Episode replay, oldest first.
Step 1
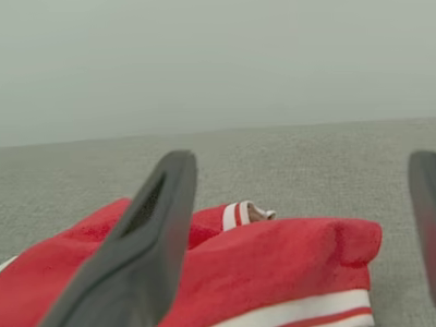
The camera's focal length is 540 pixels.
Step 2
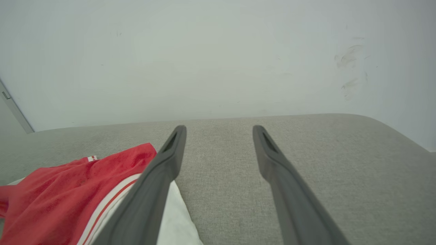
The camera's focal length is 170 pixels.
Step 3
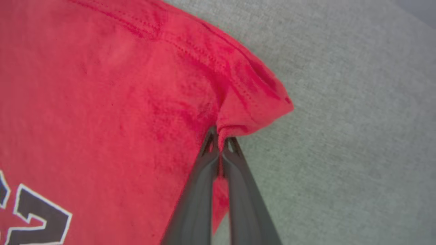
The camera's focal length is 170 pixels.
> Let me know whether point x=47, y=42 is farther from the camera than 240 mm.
No.
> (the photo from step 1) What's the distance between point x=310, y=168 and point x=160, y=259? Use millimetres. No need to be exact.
330 mm.
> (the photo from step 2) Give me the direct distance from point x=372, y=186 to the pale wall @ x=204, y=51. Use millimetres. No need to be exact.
520 mm.
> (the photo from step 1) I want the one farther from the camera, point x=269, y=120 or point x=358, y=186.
Point x=269, y=120.
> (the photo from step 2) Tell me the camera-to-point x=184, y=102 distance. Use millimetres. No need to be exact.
628 mm.
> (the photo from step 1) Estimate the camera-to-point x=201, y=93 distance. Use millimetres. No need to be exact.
702 mm.
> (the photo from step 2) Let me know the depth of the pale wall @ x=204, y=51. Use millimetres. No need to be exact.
540 mm.
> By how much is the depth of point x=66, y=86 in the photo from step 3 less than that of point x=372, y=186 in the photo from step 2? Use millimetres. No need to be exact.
118 mm.
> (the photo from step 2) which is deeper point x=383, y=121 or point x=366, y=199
Point x=383, y=121.
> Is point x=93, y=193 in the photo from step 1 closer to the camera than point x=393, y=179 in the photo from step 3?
No.
